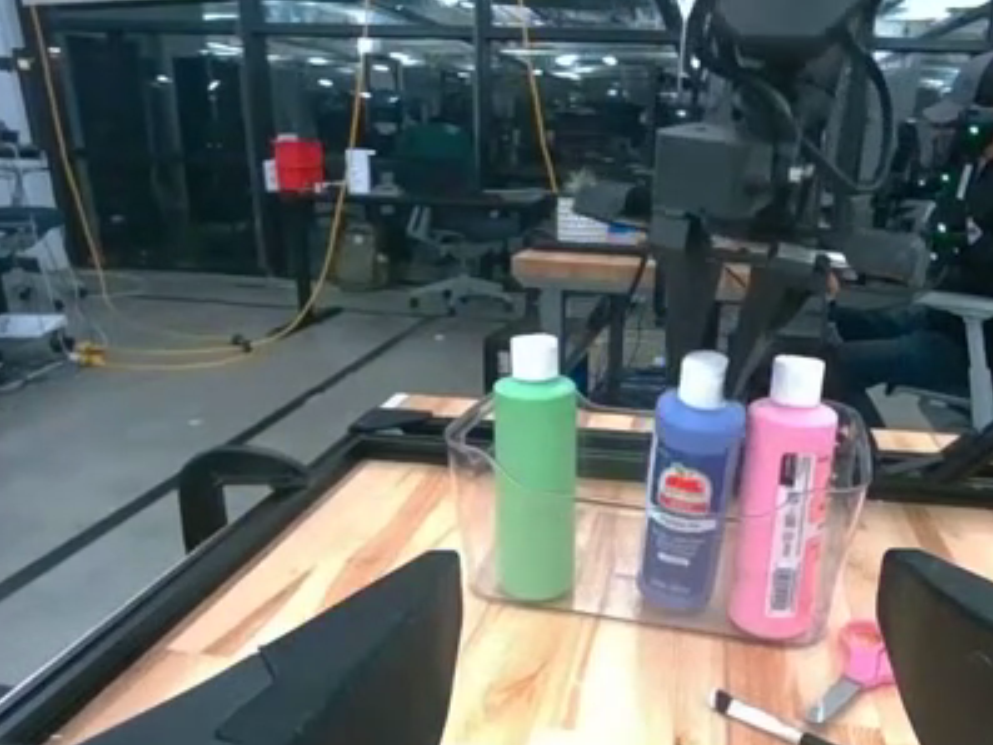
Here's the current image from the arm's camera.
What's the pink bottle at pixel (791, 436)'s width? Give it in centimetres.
roughly 4.7 cm

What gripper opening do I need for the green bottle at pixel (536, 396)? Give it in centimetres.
roughly 4.6 cm

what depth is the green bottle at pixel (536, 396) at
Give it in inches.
roughly 18.1 in

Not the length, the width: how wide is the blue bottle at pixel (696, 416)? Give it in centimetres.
roughly 4.5 cm

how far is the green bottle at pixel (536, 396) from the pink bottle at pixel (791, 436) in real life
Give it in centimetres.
roughly 14.3 cm

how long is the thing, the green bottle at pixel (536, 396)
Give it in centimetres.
roughly 16.7 cm

